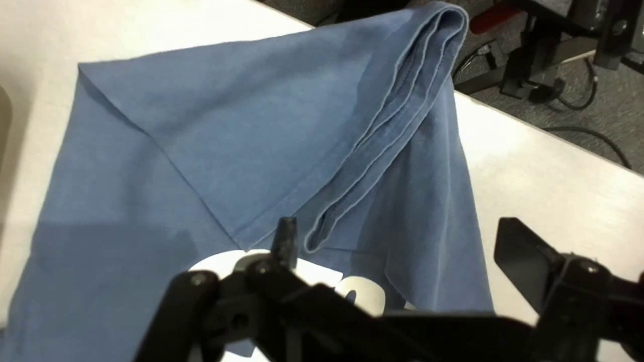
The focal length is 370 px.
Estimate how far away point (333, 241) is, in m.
0.309
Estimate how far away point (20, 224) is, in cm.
28.8
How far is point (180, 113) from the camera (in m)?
0.291
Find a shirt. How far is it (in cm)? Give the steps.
Position in the image: (217, 125)
Edges: (39, 215), (464, 156)
Span in pixels = √((464 − 39)² + (215 − 156)²) = 429 px
True span ≈ 34.8 cm
Distance = focal length × true span / span in pixels = 370 × 34.8 / 429 = 30.0 cm
